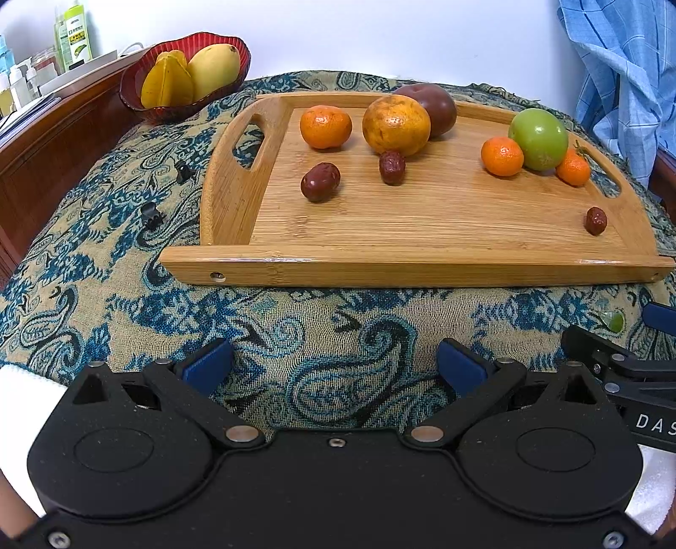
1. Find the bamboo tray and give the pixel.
column 423, row 270
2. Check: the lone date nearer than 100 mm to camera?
no
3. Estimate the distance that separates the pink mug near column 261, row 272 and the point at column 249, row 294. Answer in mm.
pink mug not found
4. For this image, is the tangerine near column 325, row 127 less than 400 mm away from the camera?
yes
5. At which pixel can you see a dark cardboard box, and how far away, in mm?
no dark cardboard box in this image
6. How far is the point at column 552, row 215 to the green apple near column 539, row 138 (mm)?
69
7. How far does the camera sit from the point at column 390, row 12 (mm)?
475
